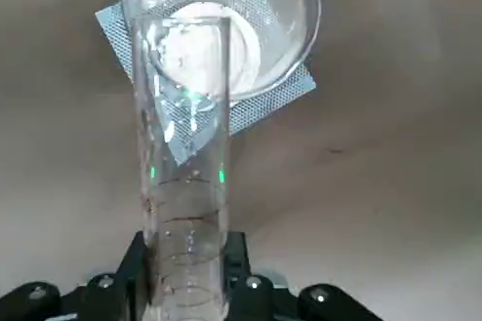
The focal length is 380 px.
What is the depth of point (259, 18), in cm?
29.5
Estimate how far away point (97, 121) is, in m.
0.402
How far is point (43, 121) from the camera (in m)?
0.395
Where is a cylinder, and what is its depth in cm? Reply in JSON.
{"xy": [180, 54], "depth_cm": 11.5}
